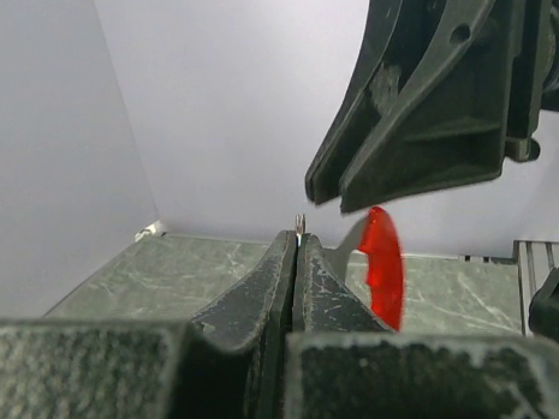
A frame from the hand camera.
**Estimate depth: the point at x=385, y=55. [cm] Just the number.**
19.7

**Report the depth value at the point at x=180, y=418. [cm] Just the number.**
4.2

**What's the camera depth reading for the point at x=186, y=130? [cm] Just the number.**
89.0

**How far is the point at x=216, y=66 from where the picture was taken? [cm] Just the number.**
79.9

**Could you check if the point at x=73, y=177 is closer to the camera than 200 cm?**
Yep

**I want to know how far the point at x=57, y=210 is from the camera. [cm] Just the number.**
81.2

